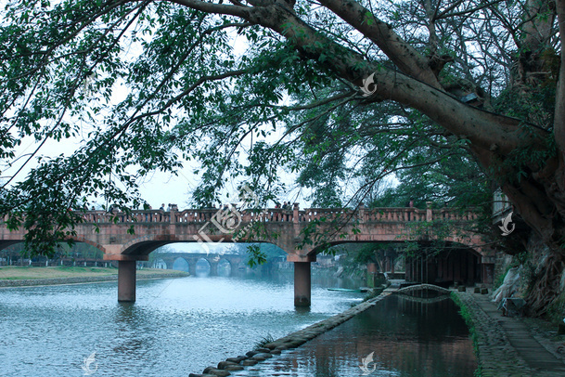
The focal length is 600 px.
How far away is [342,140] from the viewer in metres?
13.0

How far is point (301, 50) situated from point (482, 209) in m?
14.0

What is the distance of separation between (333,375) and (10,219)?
5.93 m

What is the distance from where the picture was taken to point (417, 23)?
14.0 metres

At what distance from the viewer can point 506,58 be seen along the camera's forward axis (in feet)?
46.6

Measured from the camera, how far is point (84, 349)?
15.7m

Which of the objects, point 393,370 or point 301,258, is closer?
point 393,370

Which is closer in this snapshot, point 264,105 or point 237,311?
point 264,105

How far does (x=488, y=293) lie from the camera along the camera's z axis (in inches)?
1141

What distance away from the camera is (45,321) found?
75.3ft

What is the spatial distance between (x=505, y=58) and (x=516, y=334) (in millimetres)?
6336

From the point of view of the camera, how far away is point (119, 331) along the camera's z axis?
20201mm

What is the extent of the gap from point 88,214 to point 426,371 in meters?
24.8

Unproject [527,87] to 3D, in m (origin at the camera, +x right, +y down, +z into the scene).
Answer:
(4.73, -1.94, 12.22)

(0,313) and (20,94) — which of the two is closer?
(20,94)

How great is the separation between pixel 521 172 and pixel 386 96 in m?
2.41

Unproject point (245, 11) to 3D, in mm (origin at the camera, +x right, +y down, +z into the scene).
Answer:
(-493, -2295, 7921)

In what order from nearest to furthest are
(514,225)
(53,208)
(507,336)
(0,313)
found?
(53,208) < (507,336) < (514,225) < (0,313)

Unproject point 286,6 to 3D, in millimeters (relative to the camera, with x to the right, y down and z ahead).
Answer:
(38, -2442, 8228)

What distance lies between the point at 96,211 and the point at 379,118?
2156 cm

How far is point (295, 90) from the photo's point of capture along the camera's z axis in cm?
836

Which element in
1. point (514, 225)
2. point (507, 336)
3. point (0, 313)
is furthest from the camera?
point (0, 313)

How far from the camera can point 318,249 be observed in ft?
77.3
